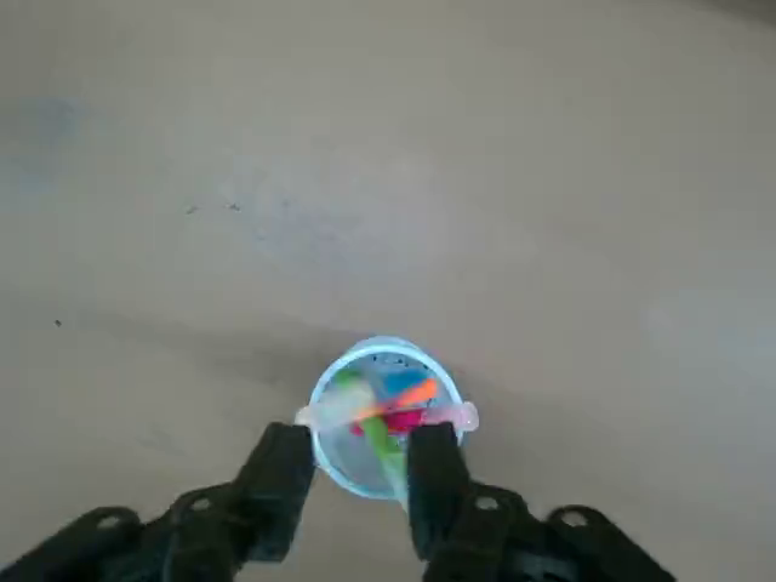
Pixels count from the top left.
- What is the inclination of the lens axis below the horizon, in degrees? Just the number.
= 89
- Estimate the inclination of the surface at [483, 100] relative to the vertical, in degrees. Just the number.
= 90
